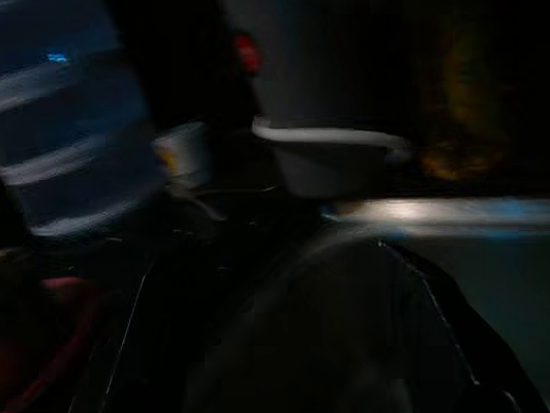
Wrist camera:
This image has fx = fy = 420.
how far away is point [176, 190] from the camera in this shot 606 mm
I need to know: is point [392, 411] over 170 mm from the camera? yep
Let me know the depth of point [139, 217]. 569 mm
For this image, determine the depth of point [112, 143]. 573 mm
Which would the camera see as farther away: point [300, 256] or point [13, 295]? point [300, 256]
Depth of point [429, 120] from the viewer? 370 mm
